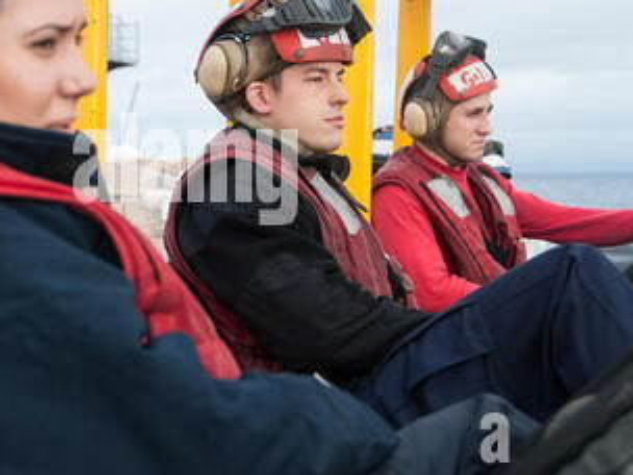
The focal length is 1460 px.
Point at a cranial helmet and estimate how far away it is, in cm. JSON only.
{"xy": [277, 38], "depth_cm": 209.9}
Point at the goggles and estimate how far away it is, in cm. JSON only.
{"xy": [315, 13], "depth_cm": 208.7}
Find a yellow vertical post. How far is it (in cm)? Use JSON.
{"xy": [363, 61], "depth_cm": 306.4}
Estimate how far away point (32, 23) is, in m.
1.419
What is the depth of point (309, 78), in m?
2.115
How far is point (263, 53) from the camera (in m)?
2.109
